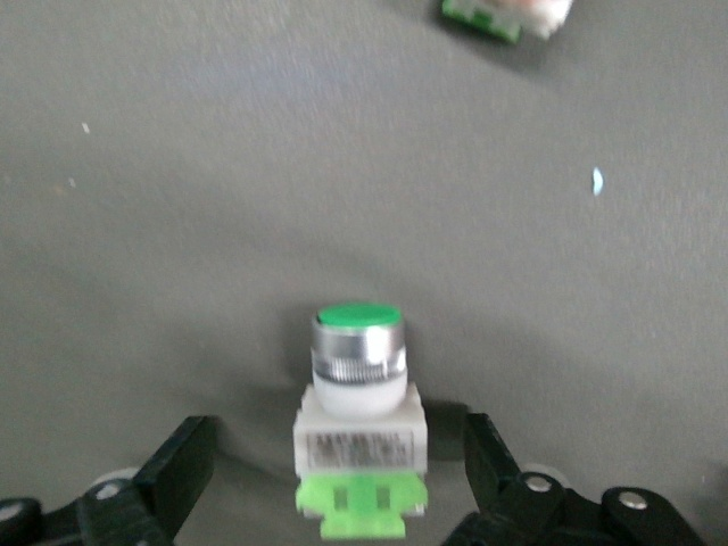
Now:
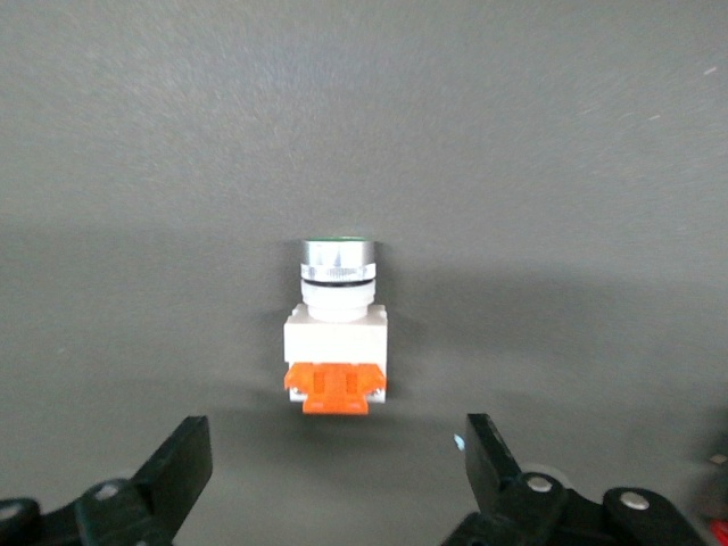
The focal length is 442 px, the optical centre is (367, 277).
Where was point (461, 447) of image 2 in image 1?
[599, 191]
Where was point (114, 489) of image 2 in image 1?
on the gripper
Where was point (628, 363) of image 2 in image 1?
out of view
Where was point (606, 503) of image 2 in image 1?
on the gripper
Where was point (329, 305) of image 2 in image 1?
moved
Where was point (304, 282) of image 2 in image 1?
moved
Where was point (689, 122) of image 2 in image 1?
out of view
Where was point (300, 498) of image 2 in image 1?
[353, 191]
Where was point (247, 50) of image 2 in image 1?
out of view
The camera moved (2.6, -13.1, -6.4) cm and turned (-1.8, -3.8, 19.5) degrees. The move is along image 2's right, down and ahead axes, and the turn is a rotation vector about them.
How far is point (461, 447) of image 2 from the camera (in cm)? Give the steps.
Same point in image 1: (599, 191)
Lens distortion: small
Corrected for the turn = (599, 191) rotated by (1.8, 3.8, -19.5) degrees = (593, 92)
Shift in y = 92 - 447 = -355 px
Pixels from centre = 92 - 277 = -185 px
Depth = (focal length * move down - pixels from centre * move ahead) / shift = (442 * (-13.1) - (-185) * (-6.4)) / (-355) = (-5790.2 - 1184) / (-355) = -6974.2 / (-355) = 19.6 cm
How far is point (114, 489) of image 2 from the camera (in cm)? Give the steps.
Same point in image 1: it moves with the camera, so can't triangulate
Depth by eye ≈ 10.6 cm
